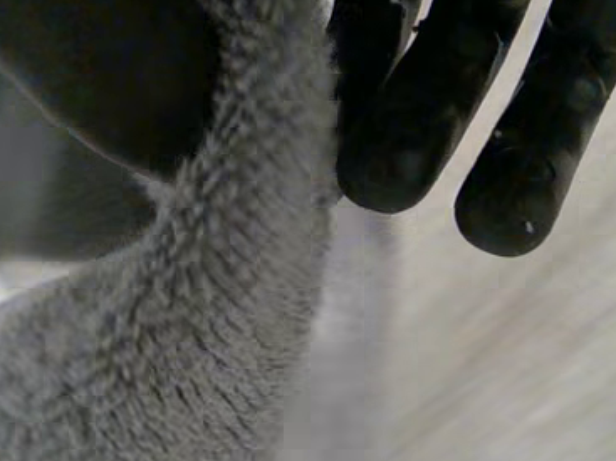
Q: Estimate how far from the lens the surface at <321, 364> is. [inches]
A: 25.1 inches.
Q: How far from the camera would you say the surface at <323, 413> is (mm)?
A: About 617 millimeters from the camera.
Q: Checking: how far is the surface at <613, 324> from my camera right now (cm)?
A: It's roughly 53.8 centimeters from the lens.
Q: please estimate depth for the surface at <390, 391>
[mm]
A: 597 millimeters.
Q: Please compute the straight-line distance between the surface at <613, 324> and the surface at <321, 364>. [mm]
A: Close to 263 millimeters.
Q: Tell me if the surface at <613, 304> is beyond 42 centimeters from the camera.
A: Yep.
